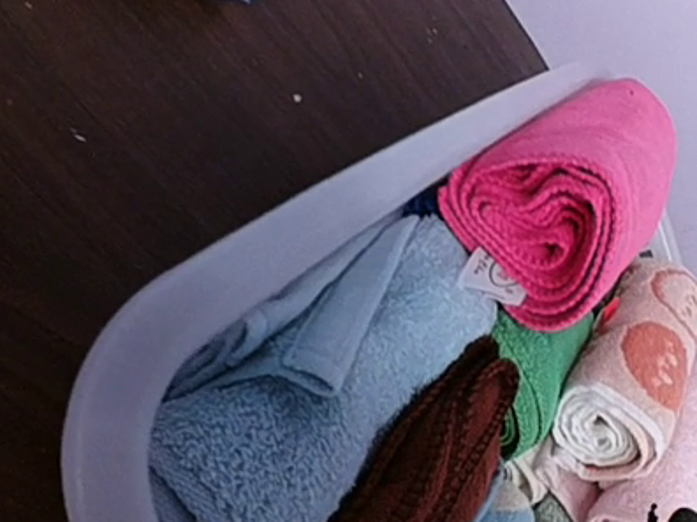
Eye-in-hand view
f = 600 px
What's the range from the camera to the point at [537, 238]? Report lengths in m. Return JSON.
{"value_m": 0.190}
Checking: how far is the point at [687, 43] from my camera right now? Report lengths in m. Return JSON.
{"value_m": 0.444}
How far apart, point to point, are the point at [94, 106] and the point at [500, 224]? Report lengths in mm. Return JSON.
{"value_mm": 150}
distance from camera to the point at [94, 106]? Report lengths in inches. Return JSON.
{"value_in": 7.8}
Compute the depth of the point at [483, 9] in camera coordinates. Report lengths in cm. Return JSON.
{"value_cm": 43.3}
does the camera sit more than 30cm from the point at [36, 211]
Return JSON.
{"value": false}
